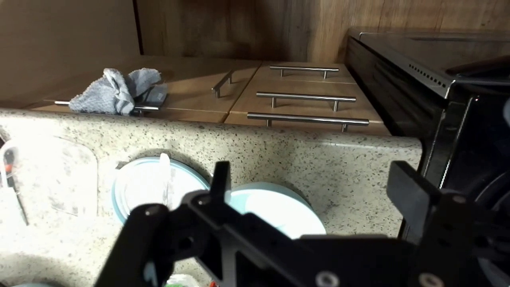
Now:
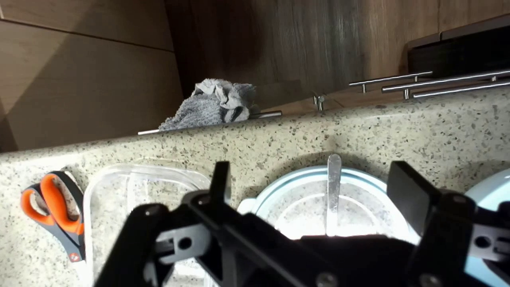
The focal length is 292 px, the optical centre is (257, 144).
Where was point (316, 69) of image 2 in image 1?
[266, 36]
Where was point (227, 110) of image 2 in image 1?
[118, 99]
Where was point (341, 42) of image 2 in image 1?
[292, 14]
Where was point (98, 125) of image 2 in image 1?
[39, 73]
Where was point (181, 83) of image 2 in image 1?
[139, 25]
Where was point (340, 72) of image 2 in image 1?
[287, 43]
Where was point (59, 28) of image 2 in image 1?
out of view
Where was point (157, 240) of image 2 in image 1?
on the gripper
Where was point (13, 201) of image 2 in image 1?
out of view
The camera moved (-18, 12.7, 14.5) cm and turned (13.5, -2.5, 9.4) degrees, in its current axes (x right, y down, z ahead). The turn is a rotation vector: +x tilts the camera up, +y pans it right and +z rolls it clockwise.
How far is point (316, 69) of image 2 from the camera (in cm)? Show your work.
In image 1: (266, 36)
Lens distortion: small
Corrected for the turn = (266, 36) rotated by (-13.5, 2.5, -9.4) degrees = (267, 108)
Shift in x = 267 - 316 = -49 px
Pixels from centre = 267 - 257 = 10 px
Depth = (focal length * move right - pixels from centre * move ahead) / shift = (292 * (-18) - 10 * 14.5) / (-49) = (-5256 - 145) / (-49) = -5401 / (-49) = 110.2 cm
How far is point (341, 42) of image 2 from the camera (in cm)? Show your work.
In image 1: (292, 14)
Lens distortion: small
Corrected for the turn = (292, 14) rotated by (-13.5, 2.5, -9.4) degrees = (287, 85)
Shift in x = 287 - 341 = -54 px
Pixels from centre = 287 - 257 = 30 px
Depth = (focal length * move right - pixels from centre * move ahead) / shift = (292 * (-18) - 30 * 14.5) / (-54) = (-5256 - 435) / (-54) = -5691 / (-54) = 105.4 cm
